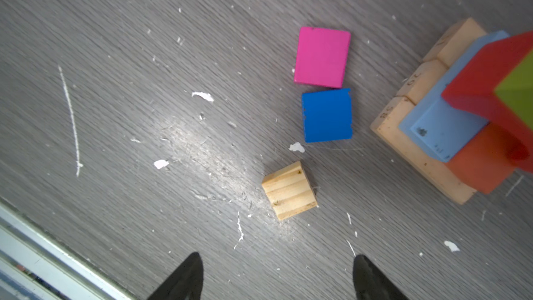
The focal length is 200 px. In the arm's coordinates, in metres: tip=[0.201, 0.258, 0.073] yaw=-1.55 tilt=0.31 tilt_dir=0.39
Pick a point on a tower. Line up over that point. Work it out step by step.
Tower: at (440, 129)
Spot straight below the gripper: (285, 213)
Offset right in the image ≈ 0.083 m
Offset up in the image ≈ 0.056 m
Image right, in the arm's axes = (cos(yaw), sin(yaw)) = (cos(-1.55), sin(-1.55)) = (0.021, -1.000)
Image up, in the arm's axes = (-sin(yaw), cos(yaw)) = (1.000, 0.021)
Move = offset right × image right + offset up × image up = 0.083 × (0.021, -1.000) + 0.056 × (1.000, 0.021) = (0.058, -0.082) m
Goal = tip + move = (0.201, 0.258) + (0.058, -0.082) = (0.259, 0.176) m
Length of the move = √(0.058² + (-0.082)²) = 0.100 m
Lined up already (within 0.02 m)? 0.100 ≥ 0.02, so no
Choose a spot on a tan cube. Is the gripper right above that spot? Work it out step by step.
Tan cube: at (289, 191)
Spot straight below the gripper: (285, 213)
Offset right in the image ≈ 0.002 m
Offset up in the image ≈ 0.016 m
Image right, in the arm's axes = (cos(yaw), sin(yaw)) = (cos(-1.55), sin(-1.55)) = (0.021, -1.000)
Image up, in the arm's axes = (-sin(yaw), cos(yaw)) = (1.000, 0.021)
Move = offset right × image right + offset up × image up = 0.002 × (0.021, -1.000) + 0.016 × (1.000, 0.021) = (0.016, -0.002) m
Goal = tip + move = (0.201, 0.258) + (0.016, -0.002) = (0.217, 0.256) m
Length of the move = √(0.016² + (-0.002)²) = 0.016 m
Lined up (within 0.02 m)? 0.016 < 0.02, so yes
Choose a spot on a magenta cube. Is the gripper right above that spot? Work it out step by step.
Magenta cube: at (322, 56)
Spot straight below the gripper: (285, 213)
Offset right in the image ≈ 0.021 m
Offset up in the image ≈ 0.095 m
Image right, in the arm's axes = (cos(yaw), sin(yaw)) = (cos(-1.55), sin(-1.55)) = (0.021, -1.000)
Image up, in the arm's axes = (-sin(yaw), cos(yaw)) = (1.000, 0.021)
Move = offset right × image right + offset up × image up = 0.021 × (0.021, -1.000) + 0.095 × (1.000, 0.021) = (0.095, -0.019) m
Goal = tip + move = (0.201, 0.258) + (0.095, -0.019) = (0.296, 0.239) m
Length of the move = √(0.095² + (-0.019)²) = 0.097 m
Lined up (within 0.02 m)? 0.097 ≥ 0.02, so no
